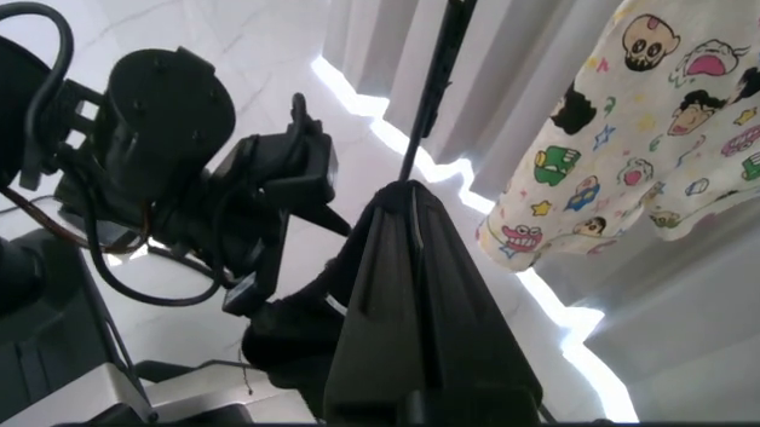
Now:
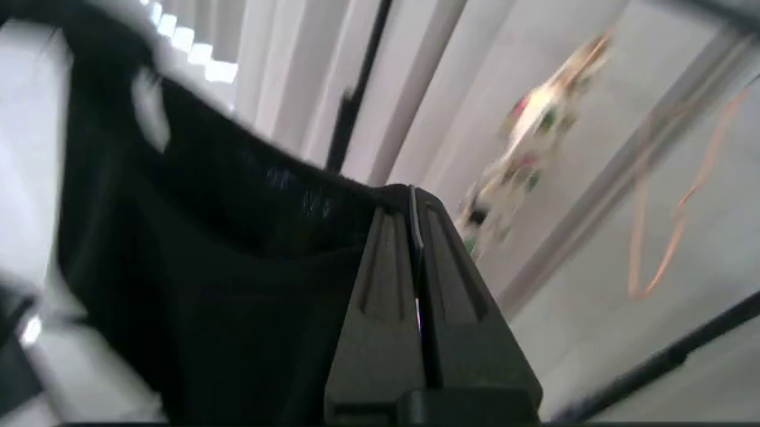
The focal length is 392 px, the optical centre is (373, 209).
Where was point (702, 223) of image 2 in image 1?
out of view
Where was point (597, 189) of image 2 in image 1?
out of view
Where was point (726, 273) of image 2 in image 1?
out of view
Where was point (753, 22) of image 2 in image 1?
out of view
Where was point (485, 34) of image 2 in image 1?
out of view
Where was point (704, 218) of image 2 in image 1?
out of view
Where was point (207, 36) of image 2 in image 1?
out of view
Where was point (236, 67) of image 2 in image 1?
out of view
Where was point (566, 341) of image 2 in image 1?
[717, 336]
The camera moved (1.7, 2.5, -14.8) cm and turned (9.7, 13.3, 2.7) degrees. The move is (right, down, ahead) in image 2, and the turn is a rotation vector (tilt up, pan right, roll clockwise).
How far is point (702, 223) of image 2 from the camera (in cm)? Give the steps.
Same point in image 1: out of view, so can't triangulate
Depth ≈ 76.4 cm
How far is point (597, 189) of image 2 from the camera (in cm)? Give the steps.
Same point in image 1: out of view, so can't triangulate
Depth ≈ 90.6 cm
